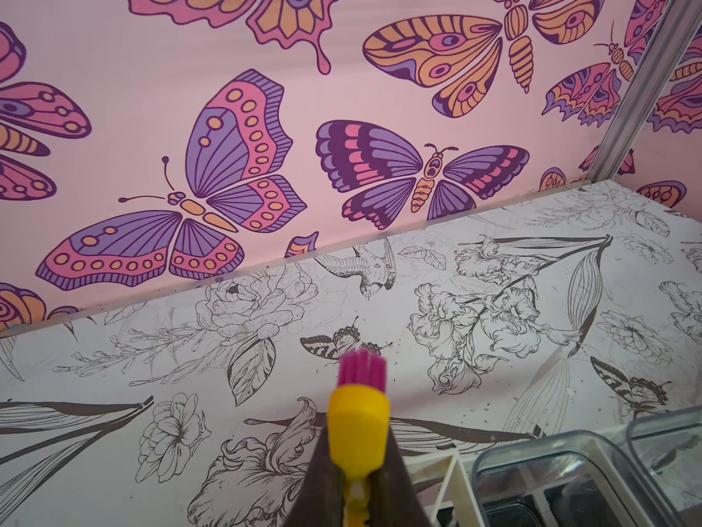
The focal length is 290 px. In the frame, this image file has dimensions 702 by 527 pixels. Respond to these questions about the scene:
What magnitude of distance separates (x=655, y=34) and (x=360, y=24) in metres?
0.501

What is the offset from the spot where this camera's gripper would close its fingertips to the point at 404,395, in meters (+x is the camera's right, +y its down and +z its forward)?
(0.047, 0.064, 0.175)

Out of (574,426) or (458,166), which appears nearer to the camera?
(574,426)

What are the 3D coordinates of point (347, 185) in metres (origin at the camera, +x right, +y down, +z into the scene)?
(-0.004, -0.103, 0.412)

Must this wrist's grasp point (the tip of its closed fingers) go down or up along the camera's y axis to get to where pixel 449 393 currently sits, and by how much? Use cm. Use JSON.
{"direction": "down", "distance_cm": 6.3}

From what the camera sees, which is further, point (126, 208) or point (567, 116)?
point (567, 116)

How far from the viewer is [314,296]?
1.183ft

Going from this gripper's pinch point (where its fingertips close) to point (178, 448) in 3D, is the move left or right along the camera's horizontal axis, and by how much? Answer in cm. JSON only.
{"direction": "left", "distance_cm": 14.3}

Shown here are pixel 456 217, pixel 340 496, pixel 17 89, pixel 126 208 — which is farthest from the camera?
pixel 456 217

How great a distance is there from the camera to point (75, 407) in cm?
27.4

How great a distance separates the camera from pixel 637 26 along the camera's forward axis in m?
0.429

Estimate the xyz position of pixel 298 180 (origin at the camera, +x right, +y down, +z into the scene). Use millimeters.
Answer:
(-68, -101, 382)

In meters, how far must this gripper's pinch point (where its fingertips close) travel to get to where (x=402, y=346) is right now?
0.220

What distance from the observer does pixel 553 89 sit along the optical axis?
0.441 m

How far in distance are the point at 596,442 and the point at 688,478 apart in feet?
0.547

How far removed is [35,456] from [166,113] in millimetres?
299

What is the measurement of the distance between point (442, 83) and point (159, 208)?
377 mm

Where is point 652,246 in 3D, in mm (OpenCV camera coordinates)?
(431, -23, 409)

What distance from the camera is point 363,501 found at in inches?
2.90

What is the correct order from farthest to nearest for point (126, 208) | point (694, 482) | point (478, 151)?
point (478, 151)
point (126, 208)
point (694, 482)

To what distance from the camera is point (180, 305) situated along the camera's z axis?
357mm

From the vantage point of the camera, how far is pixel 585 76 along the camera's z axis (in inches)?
17.71

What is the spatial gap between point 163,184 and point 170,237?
0.064 metres

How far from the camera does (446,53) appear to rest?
359 millimetres

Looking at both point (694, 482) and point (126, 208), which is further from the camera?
point (126, 208)

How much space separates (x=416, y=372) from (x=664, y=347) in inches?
10.25

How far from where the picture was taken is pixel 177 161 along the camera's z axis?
0.325 meters
